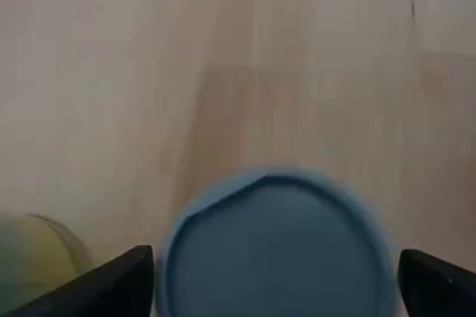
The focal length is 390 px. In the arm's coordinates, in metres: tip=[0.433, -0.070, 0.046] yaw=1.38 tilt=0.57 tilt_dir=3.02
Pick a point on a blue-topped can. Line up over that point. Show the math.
Blue-topped can: at (272, 307)
Going straight down, the gripper lands at: (286, 271)
Error right in the picture ≈ -0.004 m
Error up in the picture ≈ -0.009 m
Picture right, in the arm's axes = (cos(yaw), sin(yaw)) = (cos(1.38), sin(1.38)) = (0.190, 0.982)
Picture up, in the arm's axes = (-sin(yaw), cos(yaw)) = (-0.982, 0.190)
Move = error right * picture right + error up * picture up = -0.004 * (0.190, 0.982) + (-0.009) * (-0.982, 0.190) = (0.008, -0.006) m
New position = tip + move = (0.433, -0.070) + (0.008, -0.006) = (0.441, -0.076) m
Length of the move = sqrt(0.008^2 + (-0.006)^2) = 0.010 m
Lined up before moving (within 0.02 m)? 0.010 < 0.02, so yes
